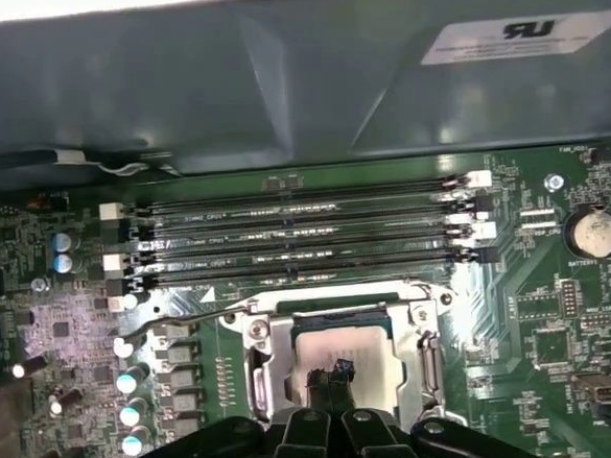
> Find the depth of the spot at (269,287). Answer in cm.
18.2
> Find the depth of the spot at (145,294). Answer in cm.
18.1
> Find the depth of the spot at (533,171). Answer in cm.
18.4
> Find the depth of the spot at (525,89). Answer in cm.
10.3
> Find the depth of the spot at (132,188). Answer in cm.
18.2
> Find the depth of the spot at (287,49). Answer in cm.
7.2
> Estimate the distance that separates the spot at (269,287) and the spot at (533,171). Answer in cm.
12.8
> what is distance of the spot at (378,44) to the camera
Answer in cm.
7.1
